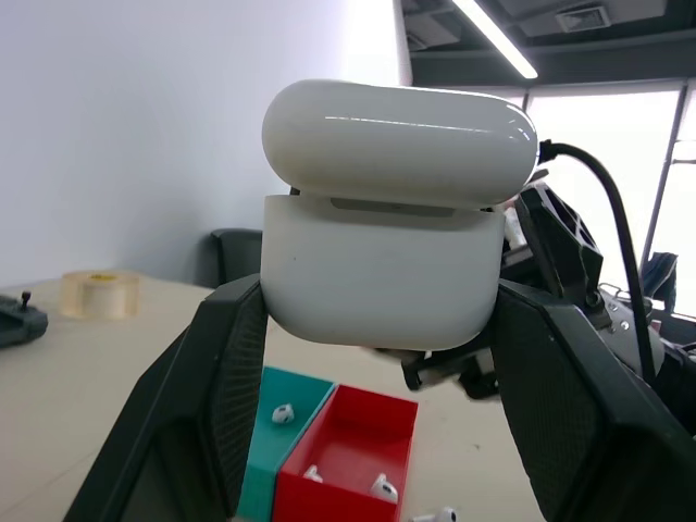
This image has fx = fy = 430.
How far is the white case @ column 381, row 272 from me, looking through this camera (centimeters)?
Around 8.5 cm.
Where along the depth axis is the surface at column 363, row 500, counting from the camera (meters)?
Looks like 0.262 m.
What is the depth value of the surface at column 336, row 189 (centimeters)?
I'd estimate 8.0 cm.
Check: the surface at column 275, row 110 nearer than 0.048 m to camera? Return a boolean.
False
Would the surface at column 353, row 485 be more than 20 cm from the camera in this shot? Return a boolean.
True
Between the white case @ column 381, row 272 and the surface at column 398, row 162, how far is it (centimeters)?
That's roughly 2.2 cm.
